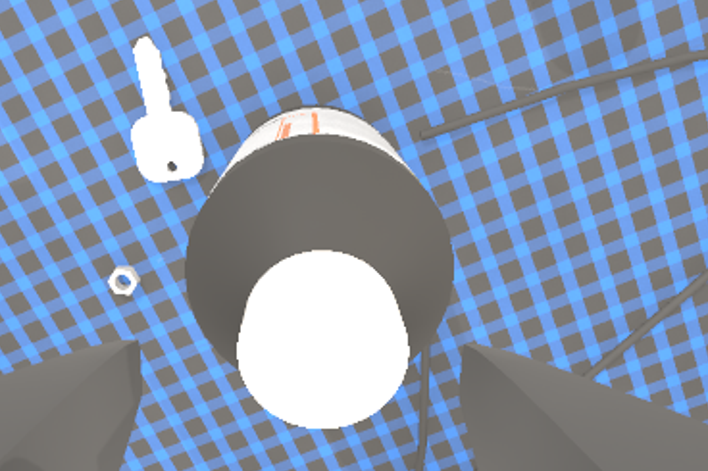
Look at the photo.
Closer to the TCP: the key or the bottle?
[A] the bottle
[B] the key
[A] the bottle
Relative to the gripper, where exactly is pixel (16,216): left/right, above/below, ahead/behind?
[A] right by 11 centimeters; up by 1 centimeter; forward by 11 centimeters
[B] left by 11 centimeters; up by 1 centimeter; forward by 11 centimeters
[B] left by 11 centimeters; up by 1 centimeter; forward by 11 centimeters
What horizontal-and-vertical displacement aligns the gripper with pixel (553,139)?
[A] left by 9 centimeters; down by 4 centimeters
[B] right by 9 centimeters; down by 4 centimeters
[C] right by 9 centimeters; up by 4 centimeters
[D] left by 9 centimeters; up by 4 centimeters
[C] right by 9 centimeters; up by 4 centimeters
